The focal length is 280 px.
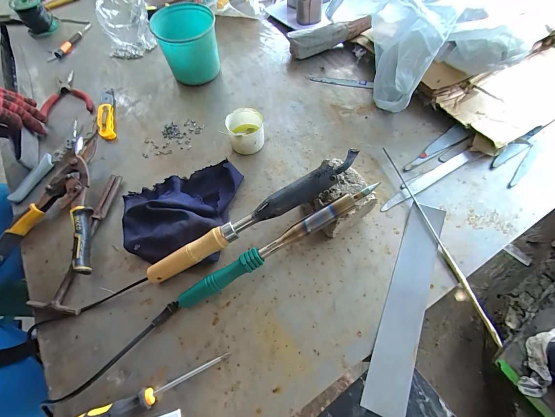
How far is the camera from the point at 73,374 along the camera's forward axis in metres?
0.354

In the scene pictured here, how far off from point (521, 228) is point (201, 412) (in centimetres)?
52.5

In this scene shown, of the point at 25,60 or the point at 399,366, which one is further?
the point at 25,60

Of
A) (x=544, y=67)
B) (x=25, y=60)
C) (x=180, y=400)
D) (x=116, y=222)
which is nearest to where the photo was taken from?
(x=180, y=400)

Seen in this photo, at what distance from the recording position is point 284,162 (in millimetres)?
503

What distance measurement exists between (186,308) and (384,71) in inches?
22.01

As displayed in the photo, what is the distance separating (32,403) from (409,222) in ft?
2.139

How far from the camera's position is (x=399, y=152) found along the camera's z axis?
1.661 ft

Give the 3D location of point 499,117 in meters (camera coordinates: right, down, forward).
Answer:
(0.415, -0.169, 0.521)

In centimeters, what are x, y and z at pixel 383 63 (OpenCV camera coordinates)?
(21.5, -29.4, 56.6)

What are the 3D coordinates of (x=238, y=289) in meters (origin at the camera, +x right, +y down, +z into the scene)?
(-0.056, 0.116, 0.398)

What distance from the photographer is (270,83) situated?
614mm

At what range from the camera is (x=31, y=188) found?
49.1 centimetres

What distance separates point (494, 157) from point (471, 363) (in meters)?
0.878

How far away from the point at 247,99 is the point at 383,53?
0.292m

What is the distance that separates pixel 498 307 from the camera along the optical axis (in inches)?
40.07

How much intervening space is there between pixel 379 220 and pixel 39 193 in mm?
596

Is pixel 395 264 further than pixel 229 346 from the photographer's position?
Yes

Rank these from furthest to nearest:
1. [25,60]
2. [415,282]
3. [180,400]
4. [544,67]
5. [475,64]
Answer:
[25,60] → [544,67] → [475,64] → [415,282] → [180,400]

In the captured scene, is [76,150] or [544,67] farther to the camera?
[544,67]

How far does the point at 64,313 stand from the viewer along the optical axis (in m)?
0.390

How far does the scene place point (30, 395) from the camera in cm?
43.4

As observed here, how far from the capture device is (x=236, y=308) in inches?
15.22
